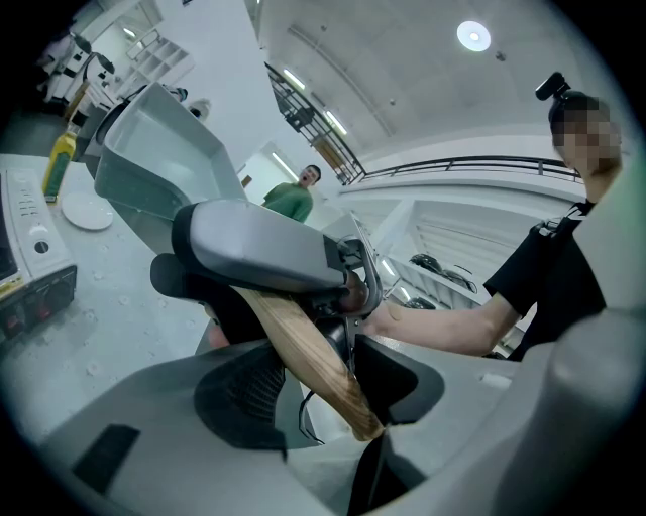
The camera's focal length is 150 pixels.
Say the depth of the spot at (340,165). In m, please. roughly 3.910 m
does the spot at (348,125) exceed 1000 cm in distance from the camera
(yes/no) no
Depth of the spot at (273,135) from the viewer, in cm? roughly 179.2 cm
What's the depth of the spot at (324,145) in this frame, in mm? roughly 3492 mm
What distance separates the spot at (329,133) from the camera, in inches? roughly 138.0 in
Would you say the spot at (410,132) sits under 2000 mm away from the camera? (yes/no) no
